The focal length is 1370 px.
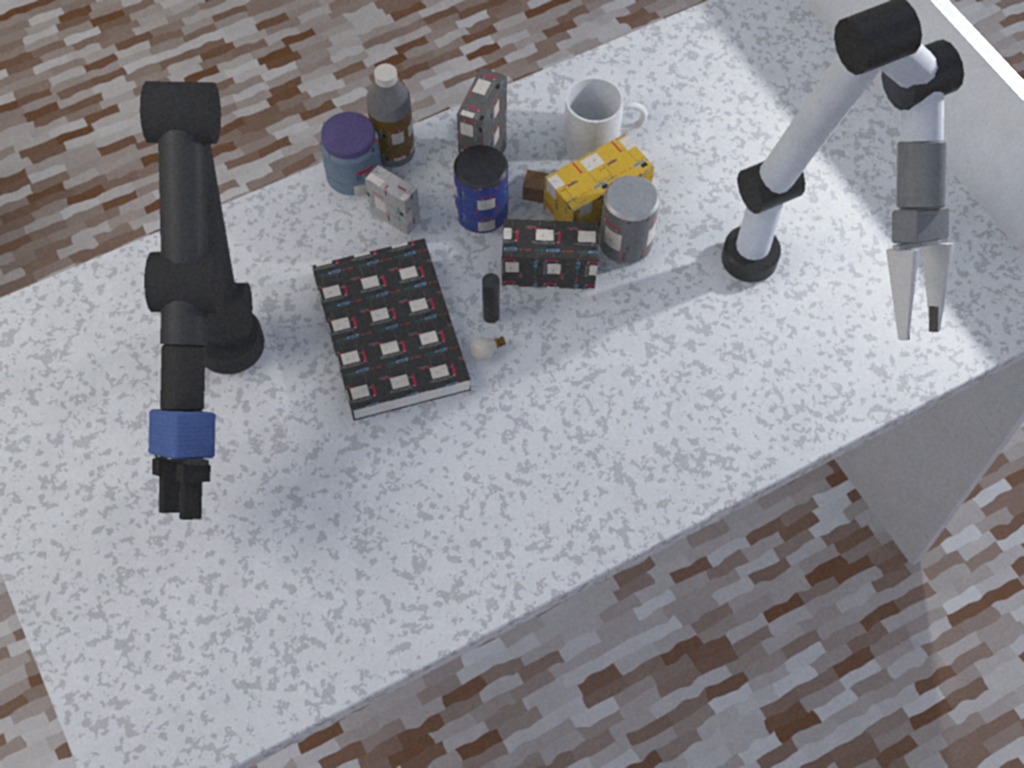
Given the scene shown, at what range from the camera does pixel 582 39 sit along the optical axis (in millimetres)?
3255

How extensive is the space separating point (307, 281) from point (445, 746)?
996 mm

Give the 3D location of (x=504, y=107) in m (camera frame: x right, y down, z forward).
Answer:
(-0.010, -0.382, 1.892)

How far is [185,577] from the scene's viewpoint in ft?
5.46

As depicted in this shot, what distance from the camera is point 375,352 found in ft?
5.86

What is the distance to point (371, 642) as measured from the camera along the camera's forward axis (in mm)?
1628

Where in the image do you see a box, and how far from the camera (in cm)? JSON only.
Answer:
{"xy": [591, 180], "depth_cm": 186.1}

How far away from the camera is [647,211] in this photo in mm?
1795

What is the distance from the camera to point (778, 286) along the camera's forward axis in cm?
187.2

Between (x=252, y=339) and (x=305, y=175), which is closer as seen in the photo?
(x=252, y=339)

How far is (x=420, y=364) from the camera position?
1777 millimetres

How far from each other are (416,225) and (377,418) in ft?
1.00

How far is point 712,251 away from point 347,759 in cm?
116.3

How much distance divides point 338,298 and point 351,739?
98.8cm

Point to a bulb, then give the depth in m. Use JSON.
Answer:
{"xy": [486, 347], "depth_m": 1.789}

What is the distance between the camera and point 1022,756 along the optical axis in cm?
245.5

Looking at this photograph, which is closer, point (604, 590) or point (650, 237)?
point (650, 237)

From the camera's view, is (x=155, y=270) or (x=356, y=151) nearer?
(x=155, y=270)

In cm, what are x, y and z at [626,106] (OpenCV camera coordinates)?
(16.1, -39.1, 192.8)
